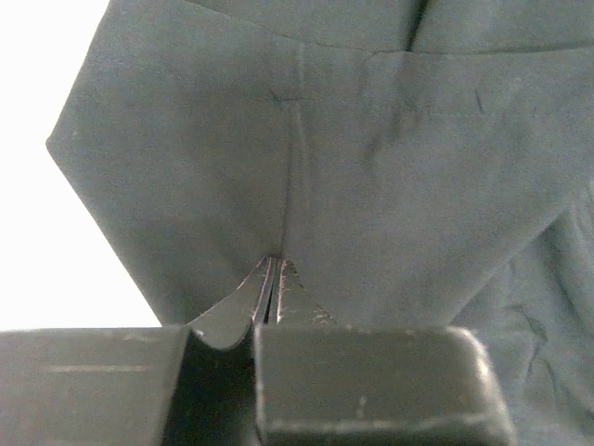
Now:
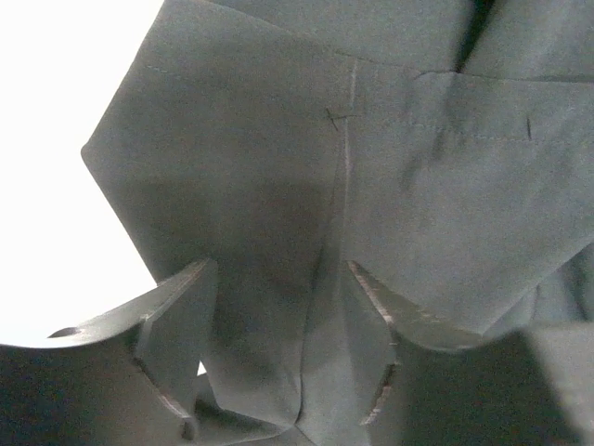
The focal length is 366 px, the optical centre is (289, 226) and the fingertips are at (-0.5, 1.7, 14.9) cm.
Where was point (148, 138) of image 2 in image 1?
[105, 127]
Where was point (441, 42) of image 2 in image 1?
[390, 21]
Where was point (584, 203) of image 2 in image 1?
[545, 177]
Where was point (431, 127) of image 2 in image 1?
[386, 107]
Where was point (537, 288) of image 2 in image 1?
[512, 263]
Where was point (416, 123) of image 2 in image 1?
[371, 103]
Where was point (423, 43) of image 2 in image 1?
[373, 23]
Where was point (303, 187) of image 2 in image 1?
[259, 171]
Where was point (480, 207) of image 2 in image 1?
[443, 185]
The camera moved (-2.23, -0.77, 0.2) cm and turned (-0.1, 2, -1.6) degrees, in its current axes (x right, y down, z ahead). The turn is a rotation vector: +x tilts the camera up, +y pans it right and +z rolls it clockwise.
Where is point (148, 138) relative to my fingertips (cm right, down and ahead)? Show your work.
Match in image 1: (105, 127)
Lens distortion: small
Without the rotation = (105, 127) rotated by (0.1, -2, 1.6) degrees = (92, 119)
Shift in x = 92 - 148 = -56 px
Pixels from centre = 92 - 289 = -197 px
Depth = (focal length * move right - pixels from centre * move ahead) / shift = (366 * (-2.23) - (-197) * 0.2) / (-56) = (-816.18 - (-39.4)) / (-56) = -776.78 / (-56) = 13.9 cm
Right of the camera = (x - centre x) * depth / focal length = (148 - 289) * 13.9 / 366 = -5.4 cm
Down from the camera = (y - centre y) * depth / focal length = (138 - 226) * 13.9 / 366 = -3.3 cm
From the fingertips = (right, down, depth) - fingertips = (-5.4, -3.3, 13.9) - (-0.5, 1.7, 14.9) = (-4.9, -5.0, -1.0) cm
Between the fingers? no
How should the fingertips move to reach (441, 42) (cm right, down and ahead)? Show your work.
Match in image 1: (390, 21)
Lens distortion: small
Without the rotation = (390, 21) rotated by (0.1, -2, 1.6) degrees = (382, 25)
Shift in x = 382 - 441 = -59 px
Pixels from centre = 382 - 289 = 93 px
Depth = (focal length * move right - pixels from centre * move ahead) / shift = (366 * (-2.23) - 93 * 0.2) / (-59) = (-816.18 - 18.6) / (-59) = -834.78 / (-59) = 14.1 cm
Right of the camera = (x - centre x) * depth / focal length = (441 - 289) * 14.1 / 366 = 5.9 cm
Down from the camera = (y - centre y) * depth / focal length = (42 - 226) * 14.1 / 366 = -7.1 cm
From the fingertips = (right, down, depth) - fingertips = (5.9, -7.1, 14.1) - (-0.5, 1.7, 14.9) = (6.4, -8.8, -0.8) cm
Between the fingers? no
